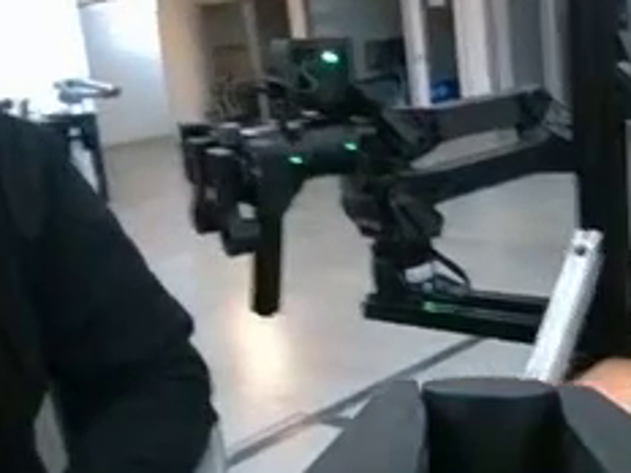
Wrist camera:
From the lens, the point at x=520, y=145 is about 0.96 m away.
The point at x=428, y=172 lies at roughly 0.89 m from the camera.
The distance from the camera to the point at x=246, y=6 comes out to 5.29 m.
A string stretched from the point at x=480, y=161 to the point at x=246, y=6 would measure 4.58 m.
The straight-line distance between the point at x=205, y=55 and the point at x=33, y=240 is 4.84 m.
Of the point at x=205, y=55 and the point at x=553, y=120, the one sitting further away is the point at x=205, y=55.
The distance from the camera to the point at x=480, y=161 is 0.93 m.
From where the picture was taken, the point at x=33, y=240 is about 0.65 m away.
